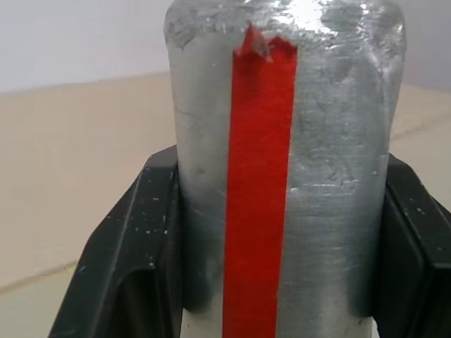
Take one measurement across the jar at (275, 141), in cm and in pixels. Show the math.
Actual size ≈ 3.6 cm
Endpoints: (177, 145), (389, 138)
Apparent size = √((389 - 177)² + (145 - 138)²) = 212 px
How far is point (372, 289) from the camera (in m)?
0.072
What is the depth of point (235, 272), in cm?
6.4
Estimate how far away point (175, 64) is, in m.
0.068
